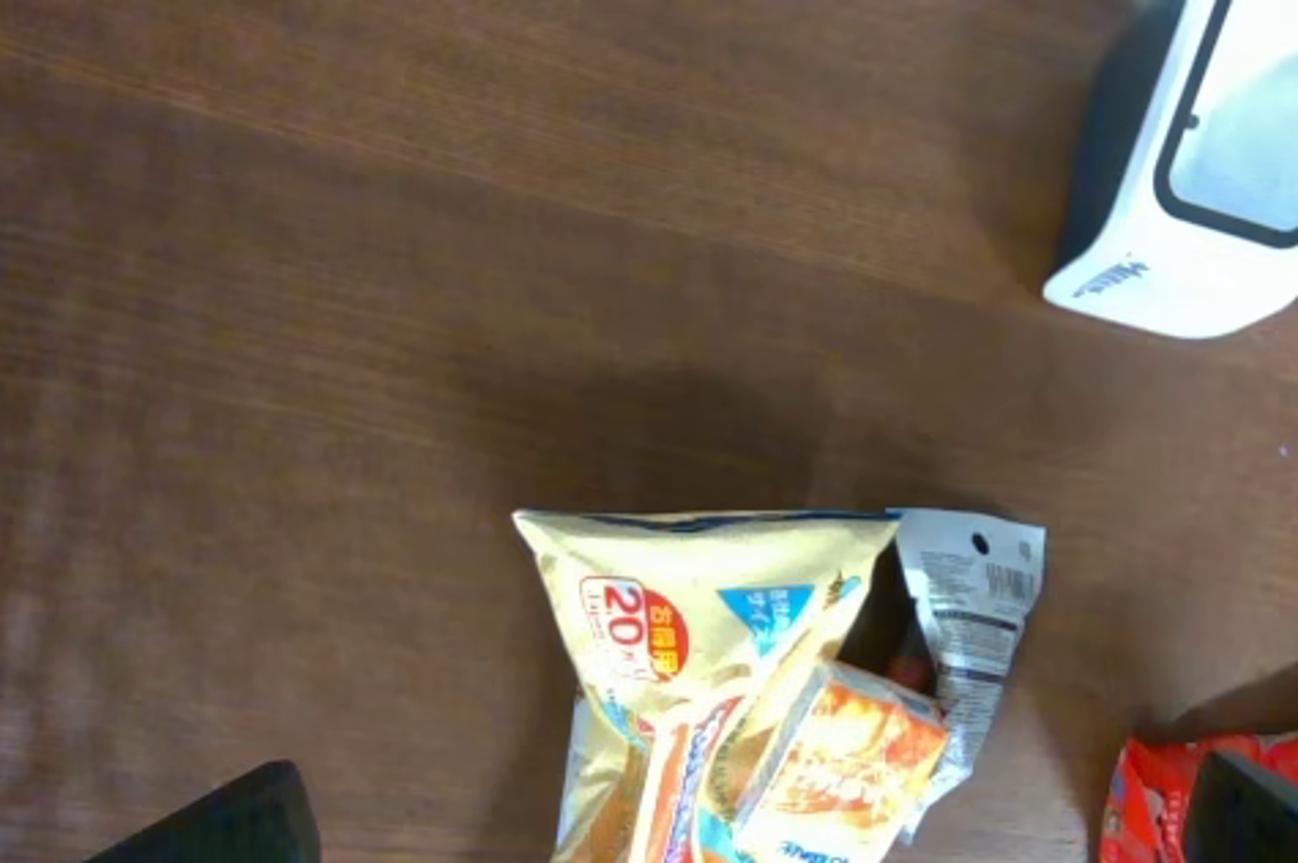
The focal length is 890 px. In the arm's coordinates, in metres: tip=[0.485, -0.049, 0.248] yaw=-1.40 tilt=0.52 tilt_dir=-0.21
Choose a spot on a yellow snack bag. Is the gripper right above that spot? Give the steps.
Yellow snack bag: pixel (703, 602)
Going straight down, the gripper lands at: (630, 616)
Offset right in the image ≈ 0.023 m
Offset up in the image ≈ 0.003 m
Image right, in the arm's axes = (cos(yaw), sin(yaw)) = (cos(-1.40), sin(-1.40)) = (0.170, -0.985)
Image up, in the arm's axes = (-sin(yaw), cos(yaw)) = (0.985, 0.170)
Move = offset right · image right + offset up · image up = 0.023 · (0.170, -0.985) + 0.003 · (0.985, 0.170) = (0.007, -0.022) m
New position = tip + move = (0.485, -0.049) + (0.007, -0.022) = (0.492, -0.071) m
Length of the move = √(0.007² + (-0.022)²) = 0.023 m
Lined up (within 0.02 m)? 0.023 ≥ 0.02, so no
